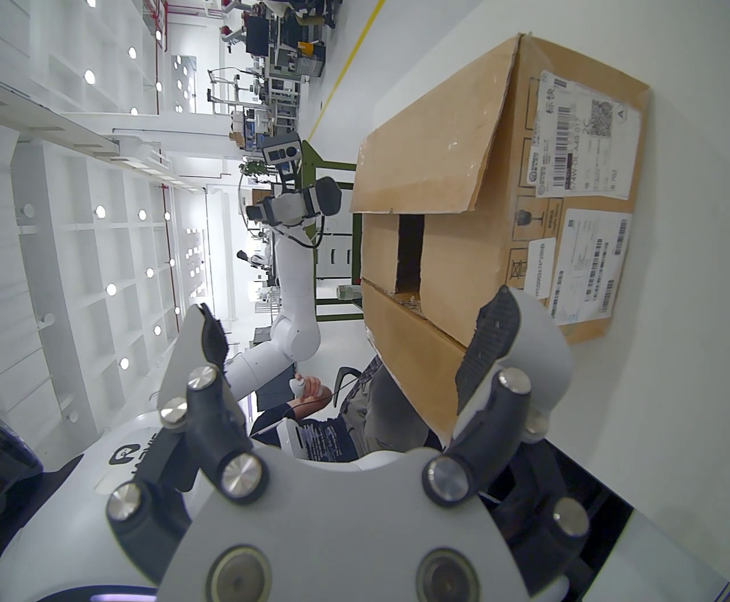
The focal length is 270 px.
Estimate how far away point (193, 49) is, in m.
5.497
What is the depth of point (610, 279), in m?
0.242
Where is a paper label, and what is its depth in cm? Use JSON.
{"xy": [594, 239], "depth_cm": 22.1}
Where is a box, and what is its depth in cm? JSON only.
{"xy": [508, 176], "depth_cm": 18.4}
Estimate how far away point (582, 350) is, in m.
0.288
